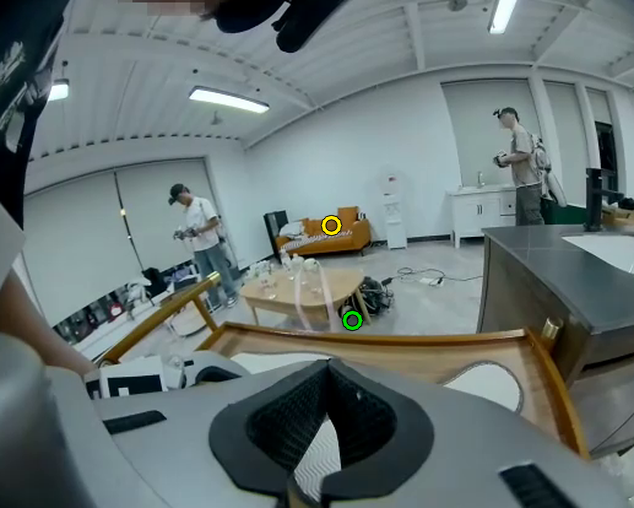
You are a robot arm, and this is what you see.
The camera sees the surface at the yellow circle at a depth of 3.4 m.
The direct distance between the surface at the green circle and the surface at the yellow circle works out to 2.2 m.
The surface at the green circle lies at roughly 1.4 m from the camera.
